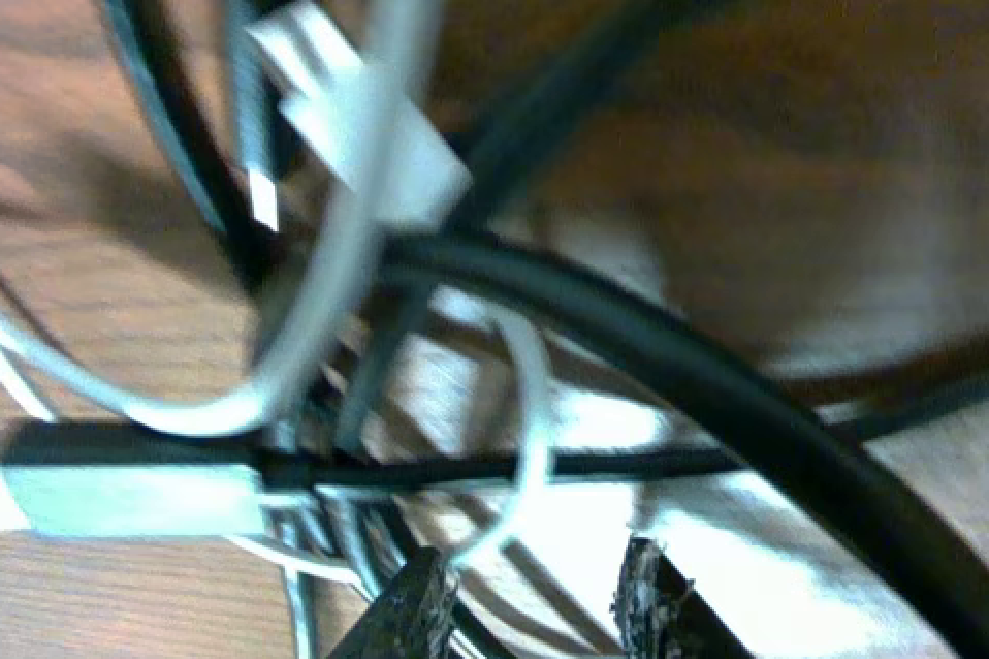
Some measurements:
Tell me the gap between the fingertips and the grey USB plug at pixel (96,496). [millimeters] Leave out the unit.
66
wrist cam says up or down from the gripper axis for the white connector at pixel (352,112)?
up
How far sideways must you move the gripper to be aligned with the white connector at pixel (352,112) in millimeters? Leave out the unit. Positive means right.
-18
